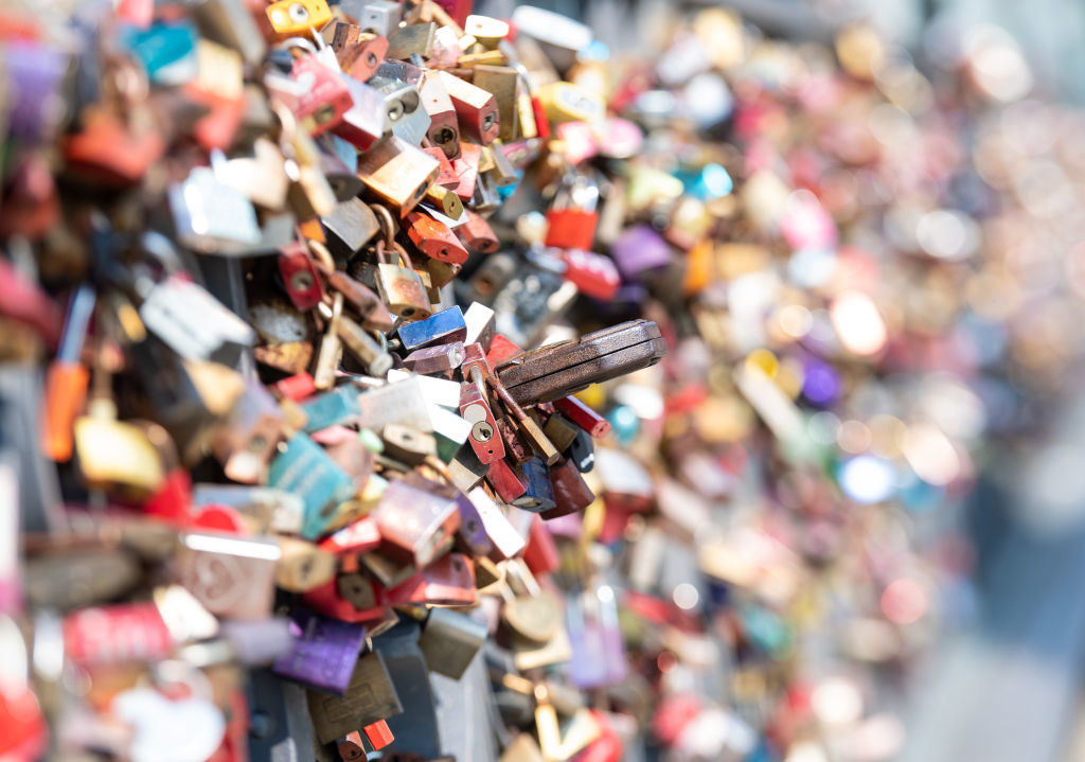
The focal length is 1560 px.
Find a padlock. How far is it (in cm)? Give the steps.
Position in the image: (68, 378)
Opposite edges: (54, 459), (85, 283)
Span in the image = sqrt((85 - 54)^2 + (459 - 283)^2) = 179 px
Actual span: about 7.0 cm
Distance from the camera = focal length * actual span / span in the image = 1560 * 7.0 / 179 = 61.0 cm
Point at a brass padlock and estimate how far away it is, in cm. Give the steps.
Position in the image: (398, 276)
Opposite edges: (374, 206), (413, 319)
Span in the image = sqrt((413 - 374)^2 + (319 - 206)^2) = 120 px
Actual span: about 6.1 cm
Distance from the camera = focal length * actual span / span in the image = 1560 * 6.1 / 120 = 79.3 cm
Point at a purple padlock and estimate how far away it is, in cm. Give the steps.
Position in the image: (594, 639)
Opposite edges: (596, 588), (597, 687)
Span in the image = sqrt((597 - 596)^2 + (687 - 588)^2) = 99 px
Actual span: about 6.5 cm
Distance from the camera = focal length * actual span / span in the image = 1560 * 6.5 / 99 = 102.4 cm
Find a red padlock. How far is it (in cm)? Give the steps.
Position in the image: (319, 94)
Opposite edges: (308, 55), (328, 128)
Span in the image = sqrt((328 - 308)^2 + (128 - 55)^2) = 76 px
Actual span: about 3.5 cm
Distance from the camera = focal length * actual span / span in the image = 1560 * 3.5 / 76 = 71.8 cm
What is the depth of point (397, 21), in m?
0.852
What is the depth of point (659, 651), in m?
1.112
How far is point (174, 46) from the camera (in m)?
0.638
